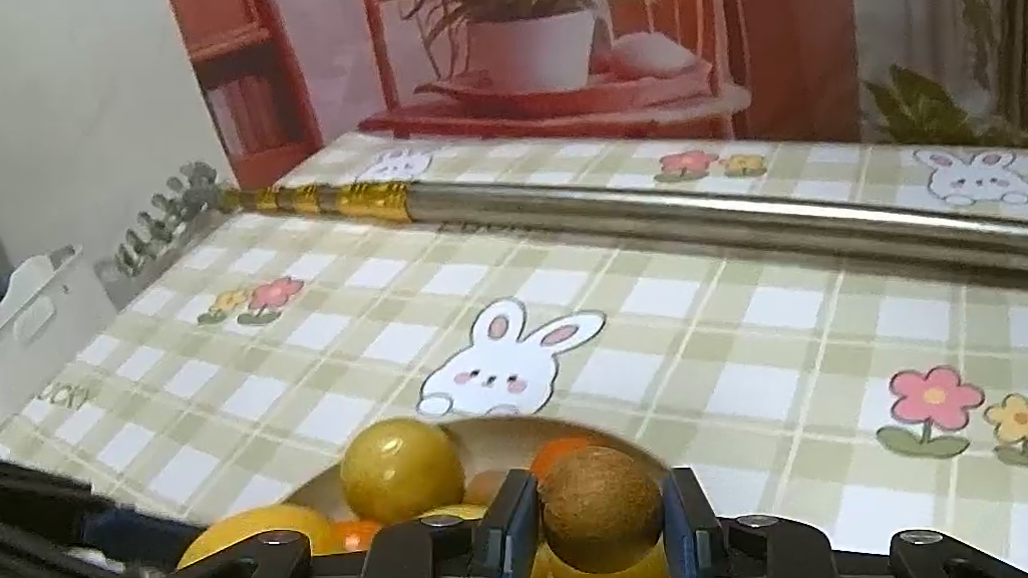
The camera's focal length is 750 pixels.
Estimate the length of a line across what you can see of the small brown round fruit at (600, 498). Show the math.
True size ~ 2.5 cm
Endpoints: (600, 446), (600, 573)
Apparent size = 573 - 446 = 127 px
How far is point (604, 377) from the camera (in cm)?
35.6
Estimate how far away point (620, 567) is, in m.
0.13
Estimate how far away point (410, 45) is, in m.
0.80
